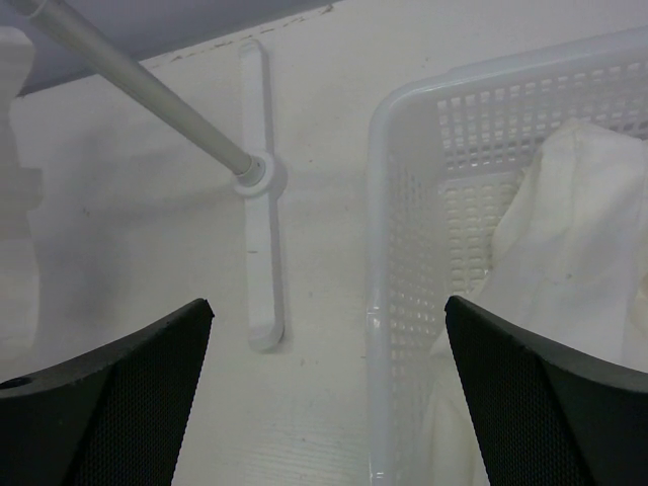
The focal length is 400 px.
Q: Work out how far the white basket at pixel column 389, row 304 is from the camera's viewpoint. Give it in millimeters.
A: about 266 mm
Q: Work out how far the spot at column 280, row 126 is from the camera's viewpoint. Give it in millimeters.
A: about 465 mm
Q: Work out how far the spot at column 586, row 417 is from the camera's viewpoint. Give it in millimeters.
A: about 68 mm
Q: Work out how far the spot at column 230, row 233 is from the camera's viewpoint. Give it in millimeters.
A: about 449 mm
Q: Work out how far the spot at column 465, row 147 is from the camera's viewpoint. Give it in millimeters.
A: about 335 mm
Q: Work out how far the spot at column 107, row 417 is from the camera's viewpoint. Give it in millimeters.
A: about 80 mm
